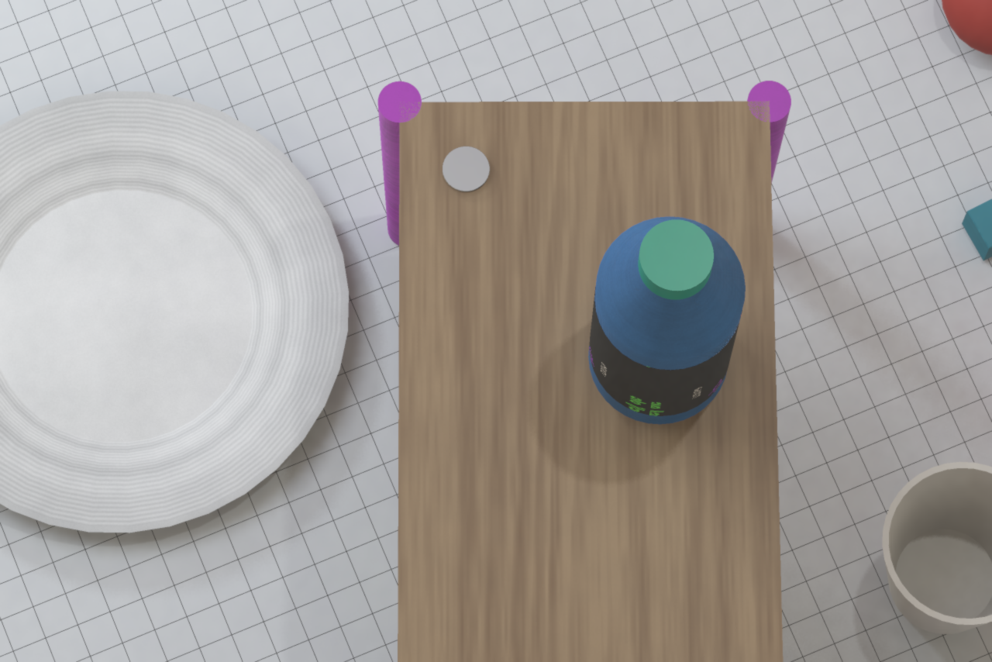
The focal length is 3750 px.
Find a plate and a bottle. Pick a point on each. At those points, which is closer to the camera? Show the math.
Plate: at (156, 311), depth ~ 186.3 cm
Bottle: at (665, 319), depth ~ 153.2 cm
Compare the depths: 153.2 < 186.3
Closer: bottle
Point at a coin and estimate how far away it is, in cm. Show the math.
Location: (466, 169)
Opposite edges: (442, 169), (489, 169)
Size in pixels = 489 - 442 = 47 px
Real size ~ 2.1 cm
Distance = focal length * real size / size in pixels = 3750 * 2.1 / 47 = 167.6 cm
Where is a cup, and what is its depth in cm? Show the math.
Location: (942, 548)
Opposite edges: (936, 466), (936, 632)
Size in pixels = 632 - 466 = 166 px
Real size ~ 8.3 cm
Distance = focal length * real size / size in pixels = 3750 * 8.3 / 166 = 187.5 cm
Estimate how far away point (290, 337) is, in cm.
185.2
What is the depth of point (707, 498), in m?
1.644
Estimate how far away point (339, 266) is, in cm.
185.7
